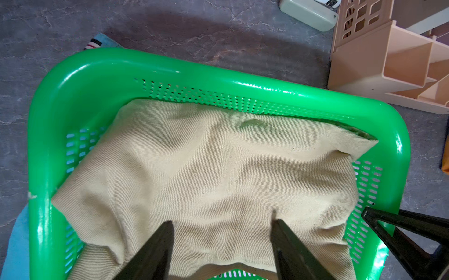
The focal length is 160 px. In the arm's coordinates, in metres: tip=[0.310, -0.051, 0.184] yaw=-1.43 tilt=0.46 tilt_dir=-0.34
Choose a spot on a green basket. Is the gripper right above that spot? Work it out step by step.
Green basket: at (102, 78)
Spot straight below the gripper: (205, 177)
Error right in the image ≈ -0.095 m
Error up in the image ≈ 0.099 m
Image right, in the arm's axes = (cos(yaw), sin(yaw)) = (cos(-1.43), sin(-1.43)) = (0.140, -0.990)
Image up, in the arm's axes = (-sin(yaw), cos(yaw)) = (0.990, 0.140)
Move = error right * image right + error up * image up = -0.095 * (0.140, -0.990) + 0.099 * (0.990, 0.140) = (0.085, 0.108) m
New position = tip + move = (0.310, -0.051) + (0.085, 0.108) = (0.395, 0.057) m
Distance to move = sqrt(0.085^2 + 0.108^2) = 0.137 m
Lined up (within 0.02 m)? 0.137 >= 0.02, so no
